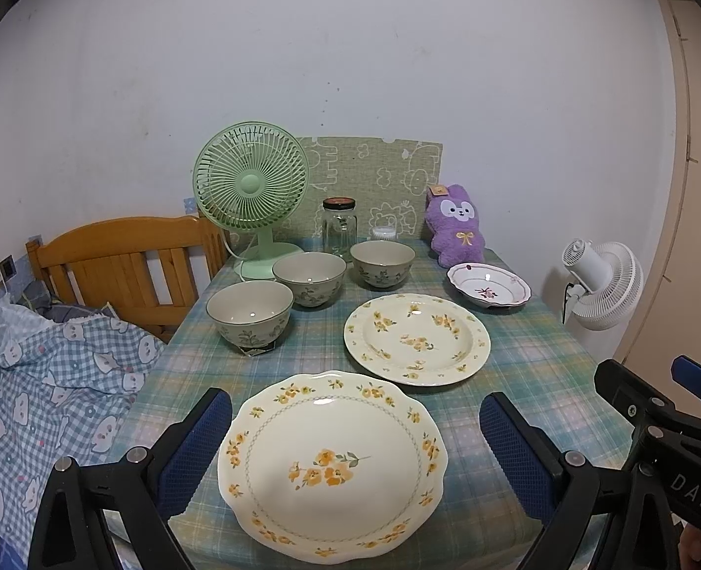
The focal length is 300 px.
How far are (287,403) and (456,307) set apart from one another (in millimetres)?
301

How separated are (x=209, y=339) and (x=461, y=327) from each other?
0.393 metres

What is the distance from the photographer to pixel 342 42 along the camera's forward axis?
564 mm

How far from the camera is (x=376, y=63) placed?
593mm

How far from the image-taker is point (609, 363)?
0.104 metres

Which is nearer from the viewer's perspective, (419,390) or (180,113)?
(419,390)

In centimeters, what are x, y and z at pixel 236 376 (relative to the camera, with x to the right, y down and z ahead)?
(-15.3, 12.0, 37.3)

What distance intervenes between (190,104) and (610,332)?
1811mm

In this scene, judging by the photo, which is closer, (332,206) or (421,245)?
(332,206)

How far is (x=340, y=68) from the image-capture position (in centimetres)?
59.8

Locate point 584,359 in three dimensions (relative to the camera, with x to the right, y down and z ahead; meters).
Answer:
(0.388, 0.118, 0.384)

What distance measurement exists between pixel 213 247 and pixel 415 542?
78.0 centimetres

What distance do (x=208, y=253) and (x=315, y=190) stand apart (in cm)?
33.5

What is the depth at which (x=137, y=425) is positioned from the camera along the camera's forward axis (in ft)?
0.912

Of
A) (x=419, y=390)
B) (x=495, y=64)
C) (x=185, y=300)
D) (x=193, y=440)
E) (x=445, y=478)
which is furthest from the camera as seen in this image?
(x=185, y=300)

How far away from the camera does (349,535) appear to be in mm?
186

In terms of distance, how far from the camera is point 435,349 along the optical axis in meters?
0.416

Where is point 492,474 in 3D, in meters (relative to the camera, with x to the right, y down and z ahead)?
(0.147, 0.193, 0.243)

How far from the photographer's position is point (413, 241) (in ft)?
2.645

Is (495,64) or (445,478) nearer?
(445,478)

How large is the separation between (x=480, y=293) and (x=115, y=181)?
102.6 centimetres

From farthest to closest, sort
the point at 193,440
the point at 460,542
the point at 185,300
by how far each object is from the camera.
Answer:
the point at 185,300 > the point at 460,542 > the point at 193,440

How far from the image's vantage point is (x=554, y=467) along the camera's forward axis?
0.058m
